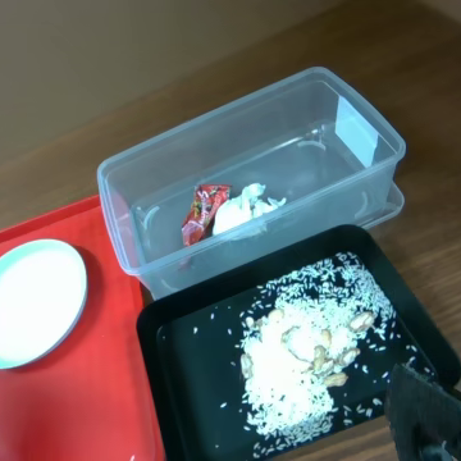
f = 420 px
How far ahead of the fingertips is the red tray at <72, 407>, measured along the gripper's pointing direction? Something like 260 mm.
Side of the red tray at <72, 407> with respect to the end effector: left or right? Left.
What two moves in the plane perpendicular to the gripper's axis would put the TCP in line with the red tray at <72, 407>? It's 128 mm left and 297 mm down.
